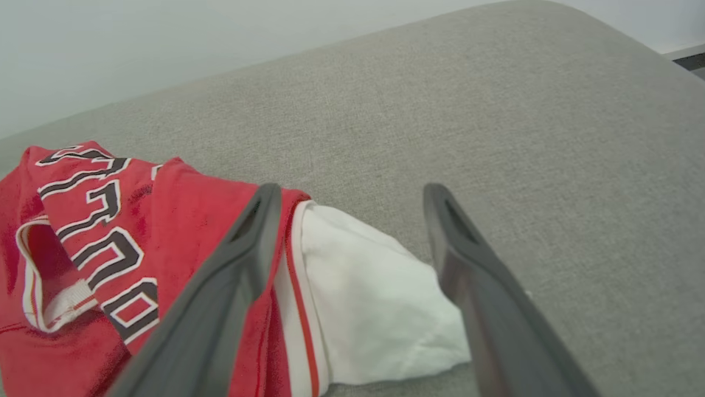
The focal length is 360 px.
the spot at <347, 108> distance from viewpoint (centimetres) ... 31
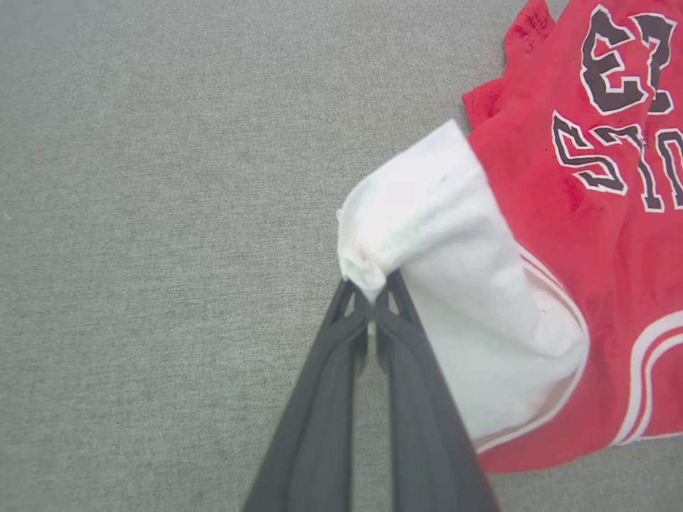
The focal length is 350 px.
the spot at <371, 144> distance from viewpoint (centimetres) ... 21
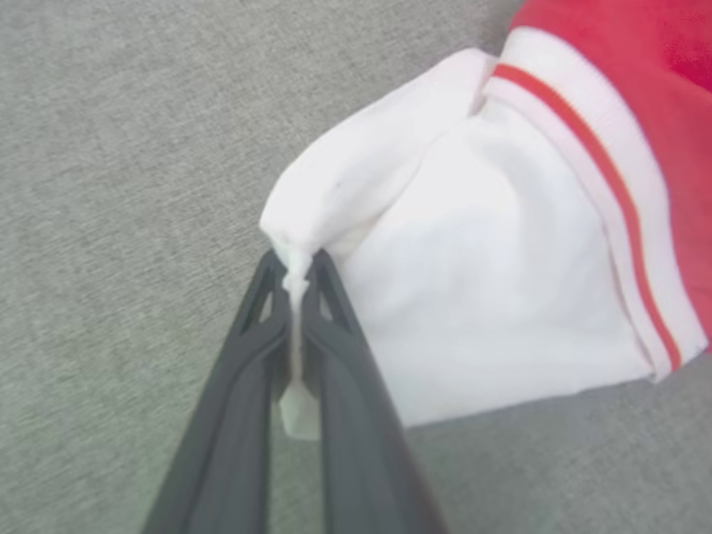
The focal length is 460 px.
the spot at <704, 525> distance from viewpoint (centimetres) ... 13
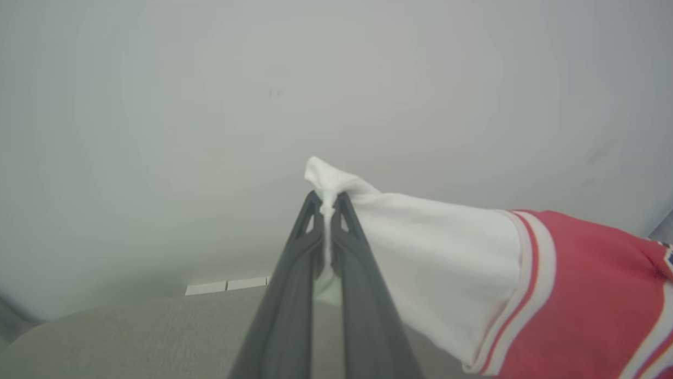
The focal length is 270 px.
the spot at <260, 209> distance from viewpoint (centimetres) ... 53
